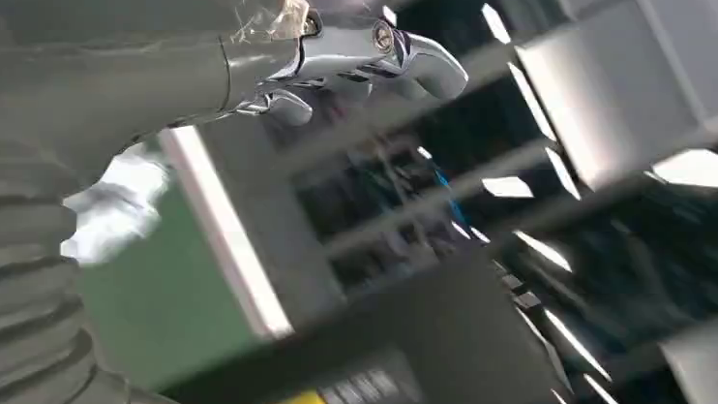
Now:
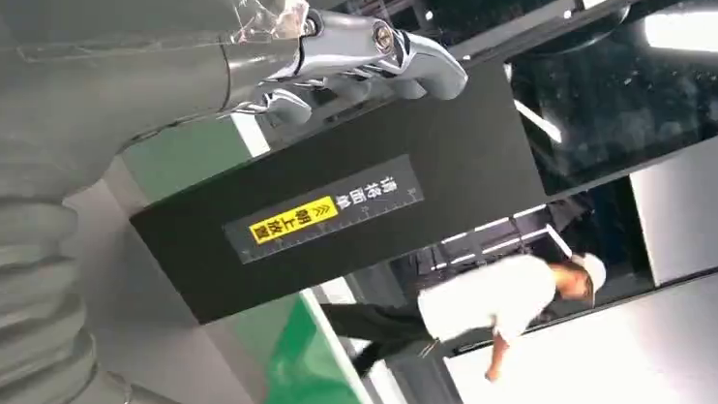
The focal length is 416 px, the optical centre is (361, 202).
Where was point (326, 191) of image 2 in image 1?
[317, 390]
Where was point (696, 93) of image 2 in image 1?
[692, 275]
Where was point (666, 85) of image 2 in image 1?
[659, 269]
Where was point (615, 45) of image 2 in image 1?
[599, 232]
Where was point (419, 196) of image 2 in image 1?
[416, 397]
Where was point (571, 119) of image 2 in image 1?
[569, 306]
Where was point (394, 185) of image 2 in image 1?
[386, 380]
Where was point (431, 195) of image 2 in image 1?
[428, 397]
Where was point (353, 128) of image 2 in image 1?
[343, 323]
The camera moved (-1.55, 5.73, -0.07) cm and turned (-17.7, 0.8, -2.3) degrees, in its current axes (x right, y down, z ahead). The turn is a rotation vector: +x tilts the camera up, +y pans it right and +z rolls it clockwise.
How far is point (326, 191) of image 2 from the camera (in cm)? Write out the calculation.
Match in image 1: (317, 390)
Lens distortion: small
With the camera's turn undone = (317, 390) rotated by (17.7, -0.8, 2.3) degrees = (310, 249)
Parallax in y = 249 - 191 = 58 px
Pixels from centre = 249 - 202 = 47 px
Depth = (focal length * move down - pixels from centre * move ahead) / parallax = (416 * 5.73 - 47 * (-0.07)) / 58 = (2383.68 - (-3.29)) / 58 = 2386.97 / 58 = 41.2 cm
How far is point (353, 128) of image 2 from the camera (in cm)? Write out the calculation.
Match in image 1: (343, 323)
Lens distortion: small
With the camera's turn undone = (343, 323) rotated by (17.7, -0.8, 2.3) degrees = (336, 190)
Parallax in y = 190 - 128 = 62 px
Pixels from centre = 190 - 202 = -12 px
Depth = (focal length * move down - pixels from centre * move ahead) / parallax = (416 * 5.73 - (-12) * (-0.07)) / 62 = (2383.68 - 0.84) / 62 = 2382.84 / 62 = 38.4 cm
